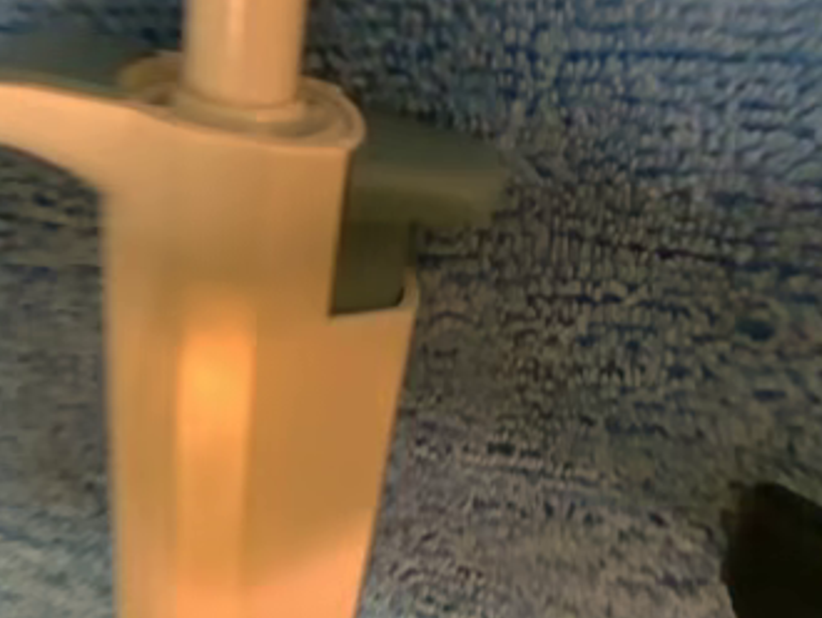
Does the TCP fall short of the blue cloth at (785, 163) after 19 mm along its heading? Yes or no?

no

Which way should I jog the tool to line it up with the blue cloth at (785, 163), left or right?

right

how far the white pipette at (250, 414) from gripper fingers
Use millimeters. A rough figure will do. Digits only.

30

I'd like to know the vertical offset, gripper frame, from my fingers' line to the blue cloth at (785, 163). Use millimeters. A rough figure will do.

46 up

